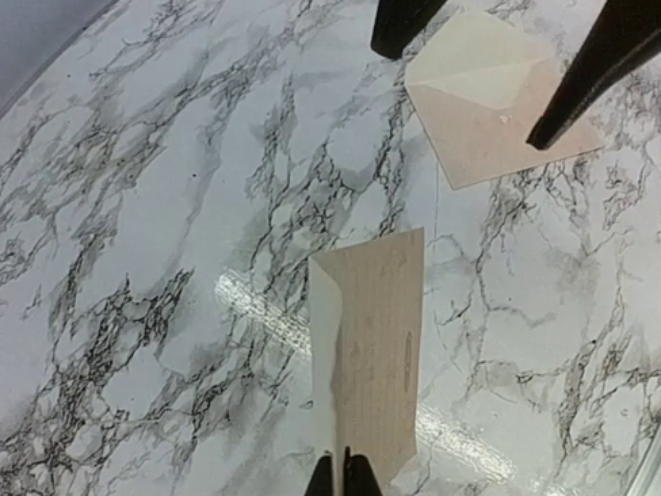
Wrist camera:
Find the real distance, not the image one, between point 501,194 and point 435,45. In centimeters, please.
The distance is about 16.8 centimeters.
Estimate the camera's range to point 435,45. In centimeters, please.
About 40.8 centimeters.
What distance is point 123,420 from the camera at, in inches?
About 12.1 inches.
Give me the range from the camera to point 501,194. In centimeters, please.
Its depth is about 35.4 centimeters.
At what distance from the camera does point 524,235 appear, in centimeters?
Roughly 34.2 centimeters from the viewpoint.
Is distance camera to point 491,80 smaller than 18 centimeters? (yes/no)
no
